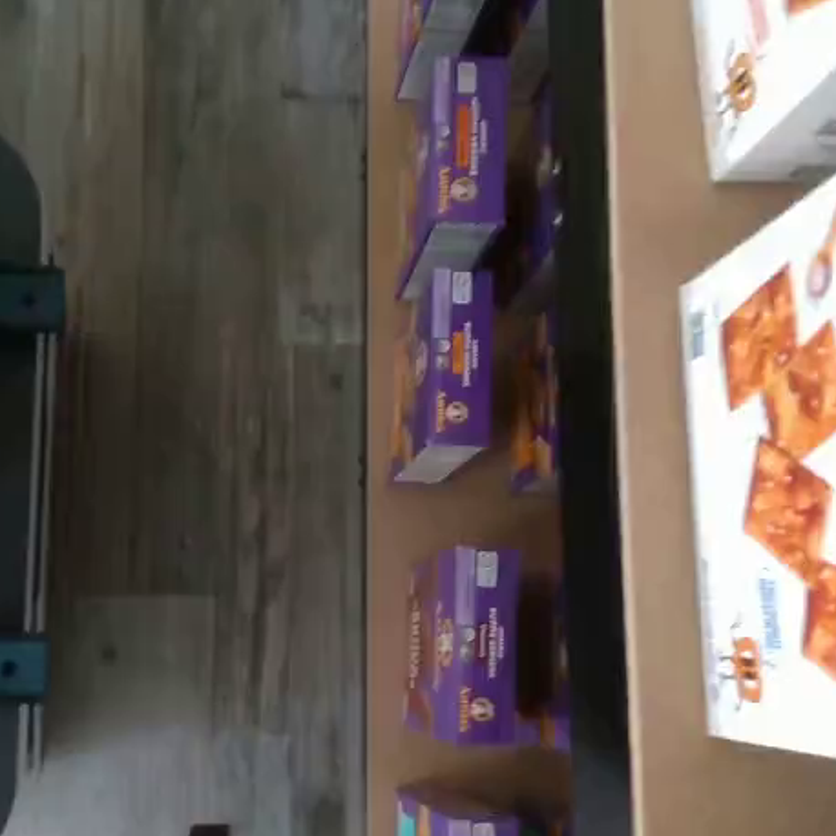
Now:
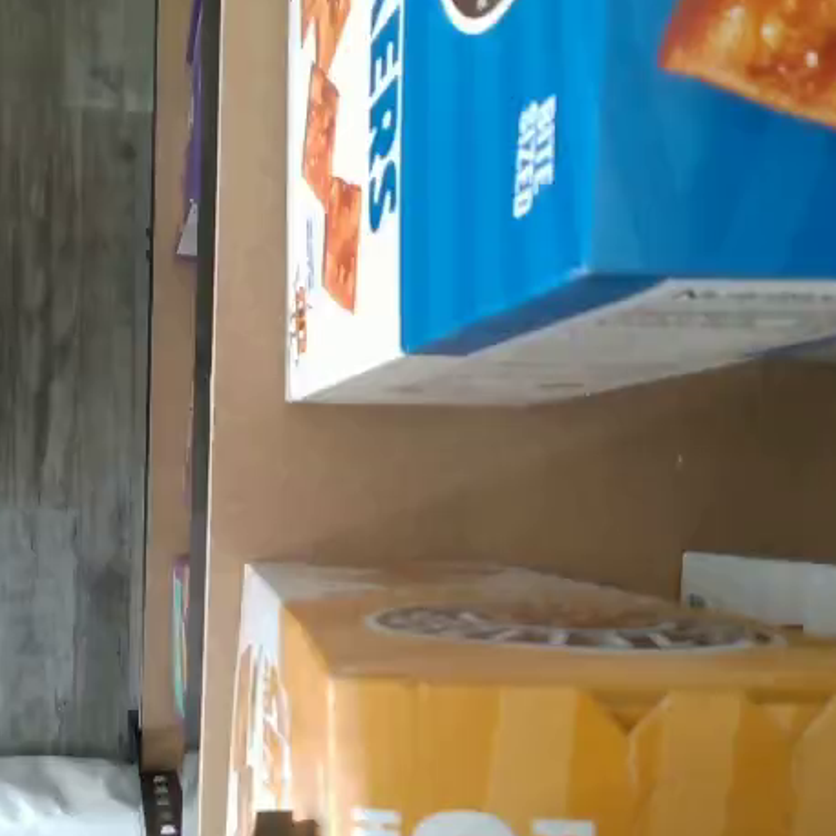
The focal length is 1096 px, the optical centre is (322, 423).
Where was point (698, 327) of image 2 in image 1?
out of view
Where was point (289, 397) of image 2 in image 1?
[714, 732]
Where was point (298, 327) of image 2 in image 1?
[741, 674]
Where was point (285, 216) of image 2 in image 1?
[691, 549]
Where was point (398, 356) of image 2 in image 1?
out of view
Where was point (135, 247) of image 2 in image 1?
[344, 471]
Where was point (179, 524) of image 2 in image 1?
[400, 754]
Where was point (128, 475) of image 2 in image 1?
[342, 699]
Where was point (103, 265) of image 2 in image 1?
[314, 490]
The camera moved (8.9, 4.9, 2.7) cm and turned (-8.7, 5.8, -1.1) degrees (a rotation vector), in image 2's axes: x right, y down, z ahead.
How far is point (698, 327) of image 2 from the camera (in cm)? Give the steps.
Match in image 1: out of view, so can't triangulate
Depth by eye ≈ 15.6 cm
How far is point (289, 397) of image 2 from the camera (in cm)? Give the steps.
Match in image 1: (714, 732)
Lens distortion: small
Without the rotation = (714, 732) rotated by (8.7, -5.8, 1.1) degrees = (579, 558)
Disparity in x = 579 − 289 = 290 px
Pixels from centre = 579 − 322 = 257 px
Depth = (focal length × move right − pixels from centre × move ahead) ÷ disparity = (1096 × 8.9 − 257 × 2.7) ÷ 290 = (9754.4 − 693.9) ÷ 290 = 9060.5 ÷ 290 = 31.2 cm
